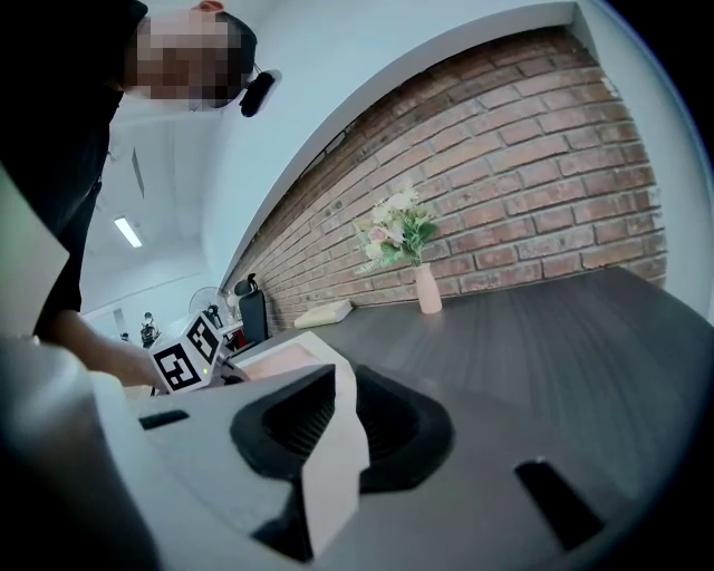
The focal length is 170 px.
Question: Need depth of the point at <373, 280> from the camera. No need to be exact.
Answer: Roughly 67 cm.

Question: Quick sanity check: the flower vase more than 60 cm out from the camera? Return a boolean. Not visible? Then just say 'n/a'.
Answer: False.

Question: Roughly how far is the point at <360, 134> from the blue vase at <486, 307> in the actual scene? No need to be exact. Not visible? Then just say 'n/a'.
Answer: n/a

